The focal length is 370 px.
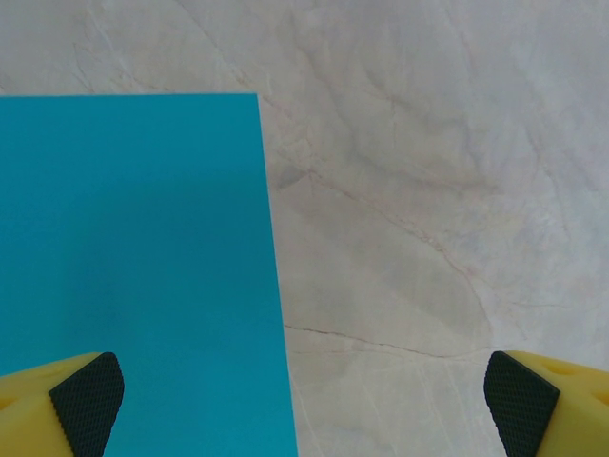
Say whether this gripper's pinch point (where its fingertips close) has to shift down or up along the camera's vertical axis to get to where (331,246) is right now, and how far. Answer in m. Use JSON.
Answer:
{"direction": "up", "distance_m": 0.030}

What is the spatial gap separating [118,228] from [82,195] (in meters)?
0.014

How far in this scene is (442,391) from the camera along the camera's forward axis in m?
0.139

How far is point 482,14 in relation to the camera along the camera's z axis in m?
0.147

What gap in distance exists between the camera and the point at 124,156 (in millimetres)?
109

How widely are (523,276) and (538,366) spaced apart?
8.4cm

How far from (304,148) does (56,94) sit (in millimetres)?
74

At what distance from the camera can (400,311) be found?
135mm

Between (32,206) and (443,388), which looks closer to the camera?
(32,206)

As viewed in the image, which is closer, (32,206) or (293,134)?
(32,206)

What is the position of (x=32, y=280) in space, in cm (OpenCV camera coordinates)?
(-7.4, 1.4, 10.2)

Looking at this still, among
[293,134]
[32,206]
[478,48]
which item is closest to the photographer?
[32,206]

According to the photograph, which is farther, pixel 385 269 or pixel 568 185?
pixel 568 185

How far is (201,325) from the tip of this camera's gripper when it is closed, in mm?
38

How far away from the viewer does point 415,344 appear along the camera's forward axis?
5.37 inches

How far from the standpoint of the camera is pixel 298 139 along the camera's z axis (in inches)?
4.91

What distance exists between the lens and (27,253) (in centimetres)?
10.2

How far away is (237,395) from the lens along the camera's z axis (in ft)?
0.385

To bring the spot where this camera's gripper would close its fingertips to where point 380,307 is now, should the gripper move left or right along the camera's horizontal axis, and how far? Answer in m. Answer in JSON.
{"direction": "right", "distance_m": 0.028}

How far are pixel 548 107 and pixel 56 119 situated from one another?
0.597 ft

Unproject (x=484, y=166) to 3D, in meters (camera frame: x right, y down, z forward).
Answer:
(0.073, -0.025, 0.146)

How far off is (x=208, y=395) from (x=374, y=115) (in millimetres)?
108

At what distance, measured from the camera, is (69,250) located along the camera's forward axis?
0.105 metres

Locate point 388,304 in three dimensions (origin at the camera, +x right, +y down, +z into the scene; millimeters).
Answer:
(32, 27, 133)

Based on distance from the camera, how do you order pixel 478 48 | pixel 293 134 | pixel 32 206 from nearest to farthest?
1. pixel 32 206
2. pixel 293 134
3. pixel 478 48

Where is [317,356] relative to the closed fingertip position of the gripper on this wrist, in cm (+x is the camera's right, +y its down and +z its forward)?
(0.5, 0.7, 3.3)
